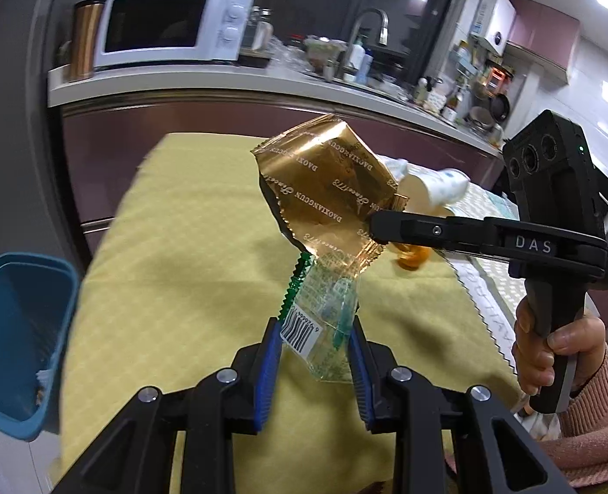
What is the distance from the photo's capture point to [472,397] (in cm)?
6.1

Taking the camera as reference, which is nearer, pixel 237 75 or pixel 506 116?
pixel 237 75

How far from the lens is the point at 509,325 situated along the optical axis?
0.784 feet

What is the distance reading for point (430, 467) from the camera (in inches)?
1.62

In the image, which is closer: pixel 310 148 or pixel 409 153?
pixel 310 148

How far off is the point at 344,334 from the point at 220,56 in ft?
2.78

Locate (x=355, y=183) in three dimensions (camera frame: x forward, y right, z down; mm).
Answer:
(160, 32, -39)

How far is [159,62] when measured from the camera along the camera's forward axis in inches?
21.74

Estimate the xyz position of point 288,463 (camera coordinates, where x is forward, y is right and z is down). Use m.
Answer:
(0.107, -0.009, 0.114)

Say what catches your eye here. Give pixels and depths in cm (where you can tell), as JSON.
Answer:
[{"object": "clear barcode wrapper", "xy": [324, 323]}, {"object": "yellow tablecloth", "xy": [188, 253], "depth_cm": 20.1}, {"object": "blue bin", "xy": [8, 337]}]

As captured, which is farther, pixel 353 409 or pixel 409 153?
pixel 409 153

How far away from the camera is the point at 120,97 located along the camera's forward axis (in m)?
0.42

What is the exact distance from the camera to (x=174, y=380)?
0.413ft

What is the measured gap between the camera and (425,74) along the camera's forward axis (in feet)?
5.17

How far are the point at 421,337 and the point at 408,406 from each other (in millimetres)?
153

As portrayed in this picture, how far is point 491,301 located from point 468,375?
0.13 m

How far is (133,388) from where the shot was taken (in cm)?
11.3

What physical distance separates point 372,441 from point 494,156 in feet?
6.77
